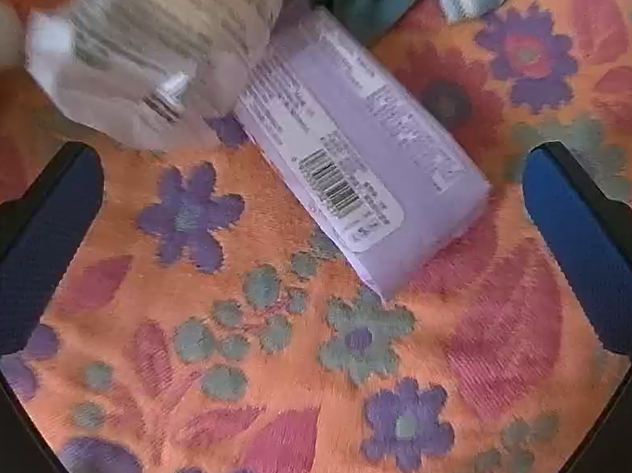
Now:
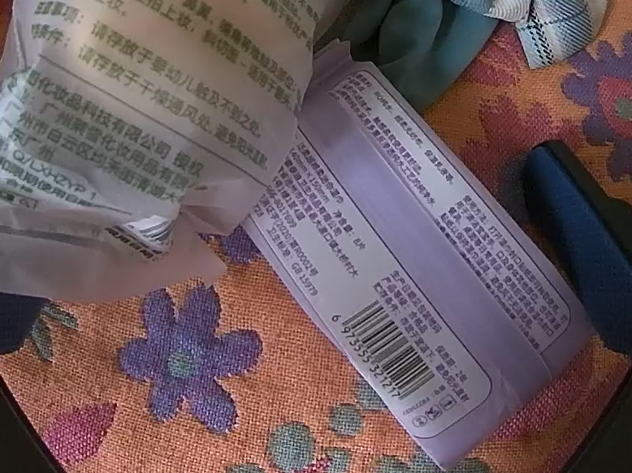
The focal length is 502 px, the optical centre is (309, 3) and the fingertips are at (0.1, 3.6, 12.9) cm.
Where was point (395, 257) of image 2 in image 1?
[334, 121]
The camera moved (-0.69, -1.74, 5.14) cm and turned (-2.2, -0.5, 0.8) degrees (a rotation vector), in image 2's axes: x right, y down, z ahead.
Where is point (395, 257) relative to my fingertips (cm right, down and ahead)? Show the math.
Match in image 1: (334, 121)
Lens distortion: too large to triangulate
Depth ≈ 7.8 cm
Right of the camera ≈ 1.5 cm
Down from the camera ≈ 4.4 cm
From the fingertips = (right, down, depth) - fingertips = (1.5, 4.4, 7.8) - (0.1, 3.6, 12.9) = (1.4, 0.8, -5.1) cm
Is that point where the fingertips would close? no
